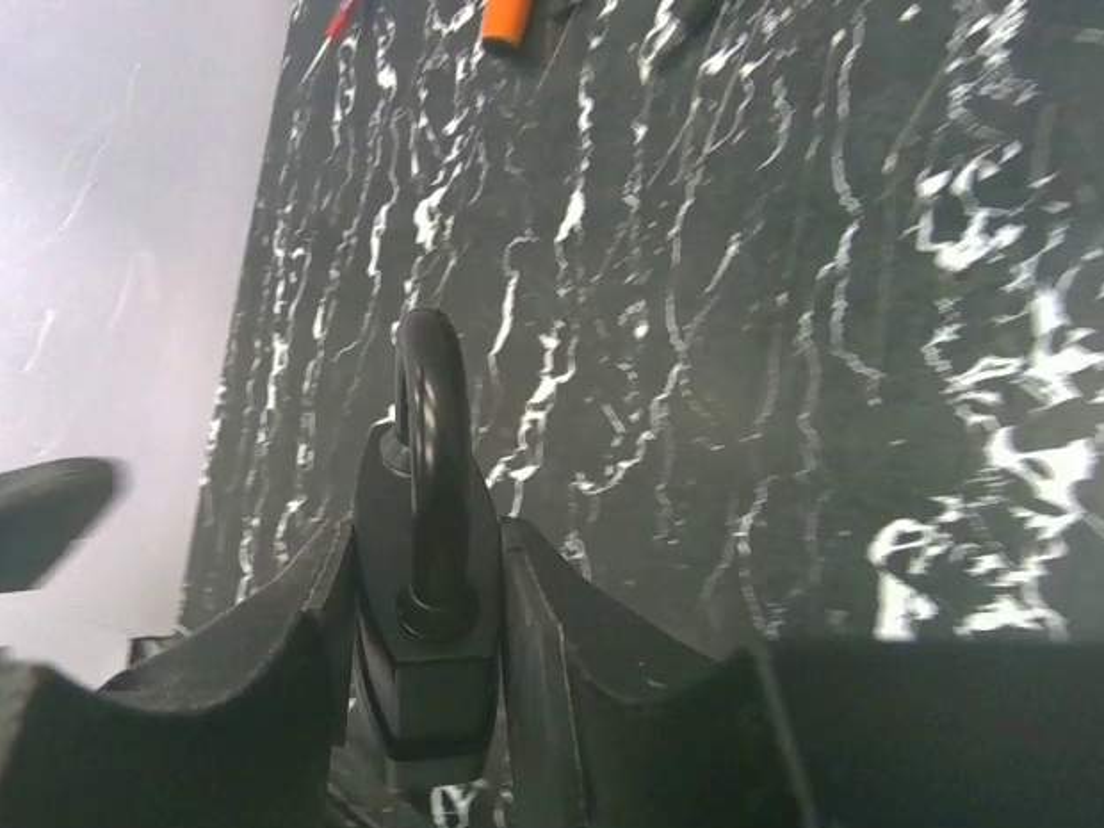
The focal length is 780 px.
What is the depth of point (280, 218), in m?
0.664
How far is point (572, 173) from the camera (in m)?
0.421
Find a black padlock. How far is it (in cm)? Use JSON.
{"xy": [426, 517], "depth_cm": 11.2}
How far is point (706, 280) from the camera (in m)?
0.352
